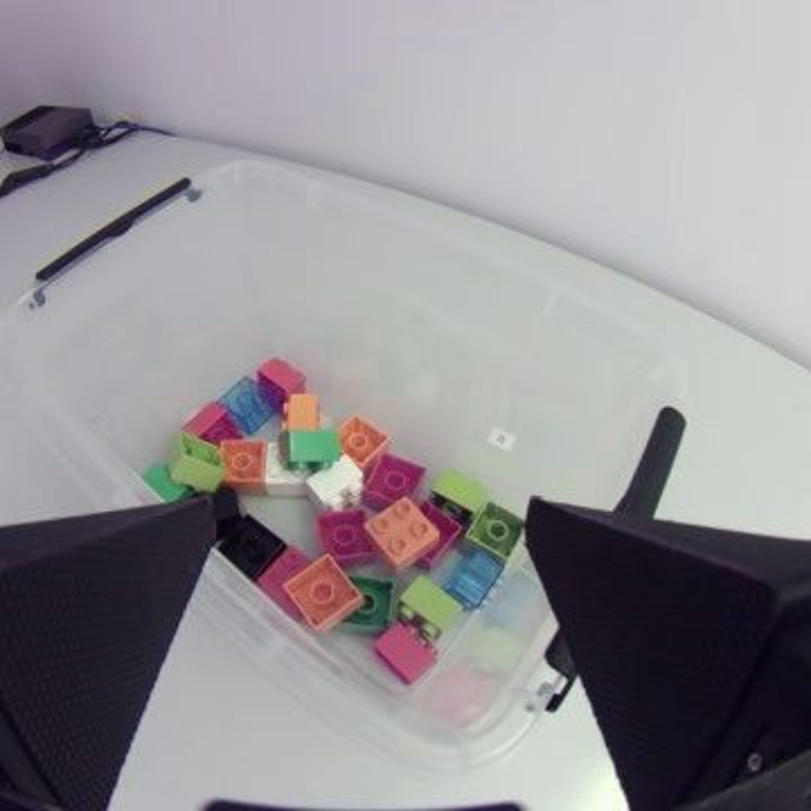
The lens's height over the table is thirty-two centimetres.
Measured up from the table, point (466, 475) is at three centimetres.
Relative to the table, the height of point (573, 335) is sixteen centimetres.
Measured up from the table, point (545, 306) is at seventeen centimetres.
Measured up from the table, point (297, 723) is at zero centimetres.
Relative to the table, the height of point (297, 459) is four centimetres.
